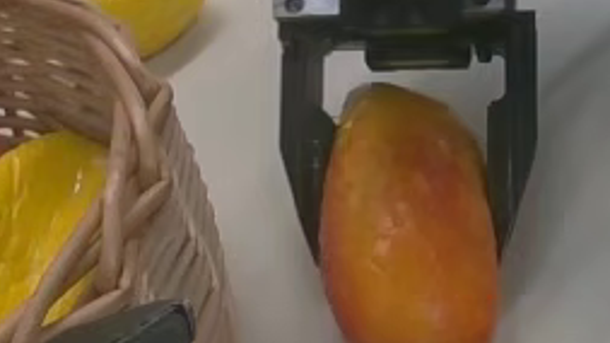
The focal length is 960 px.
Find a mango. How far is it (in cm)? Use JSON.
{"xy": [406, 233], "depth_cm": 27.9}
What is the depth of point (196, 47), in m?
0.44
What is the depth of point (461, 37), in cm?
29.6
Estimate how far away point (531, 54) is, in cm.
29.7
